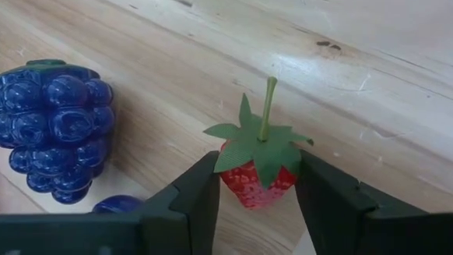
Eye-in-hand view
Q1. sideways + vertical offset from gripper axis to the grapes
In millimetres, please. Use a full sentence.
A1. The end effector points straight at the grapes after shifting 82 mm to the left and 16 mm up.

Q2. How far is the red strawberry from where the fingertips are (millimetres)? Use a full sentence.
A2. Right now, the red strawberry is 18 mm from the gripper tips.

